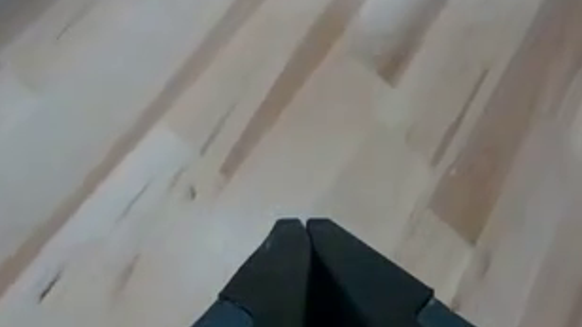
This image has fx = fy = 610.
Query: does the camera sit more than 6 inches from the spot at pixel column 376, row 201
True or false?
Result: true
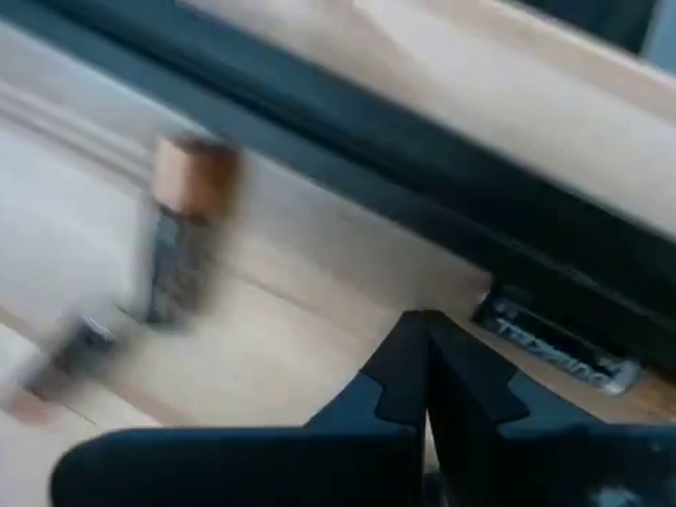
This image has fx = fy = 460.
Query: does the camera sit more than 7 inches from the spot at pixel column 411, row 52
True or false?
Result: false
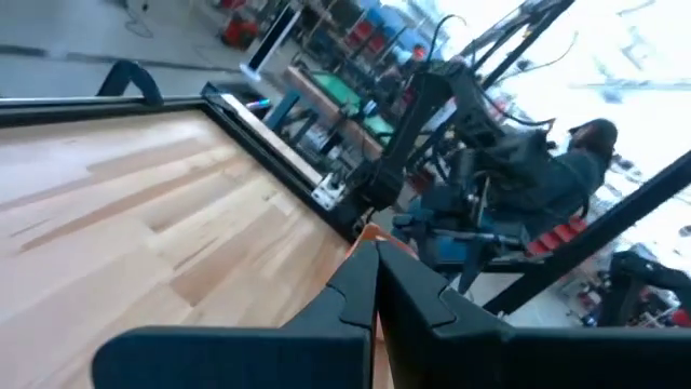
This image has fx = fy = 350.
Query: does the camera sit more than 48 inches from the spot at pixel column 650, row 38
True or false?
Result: true
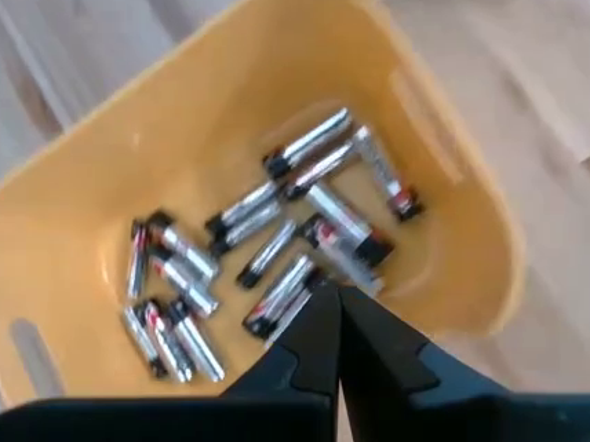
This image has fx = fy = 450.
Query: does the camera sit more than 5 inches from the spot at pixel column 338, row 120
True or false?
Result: true
